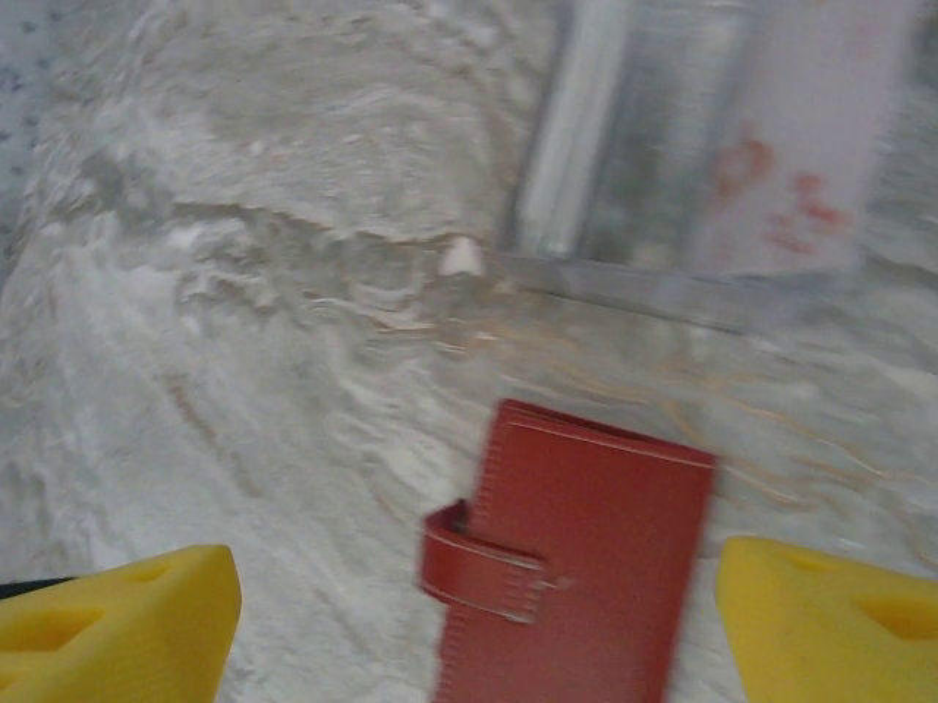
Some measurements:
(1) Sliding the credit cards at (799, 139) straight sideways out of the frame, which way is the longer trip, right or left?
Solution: left
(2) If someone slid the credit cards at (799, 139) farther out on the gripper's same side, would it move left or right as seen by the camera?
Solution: right
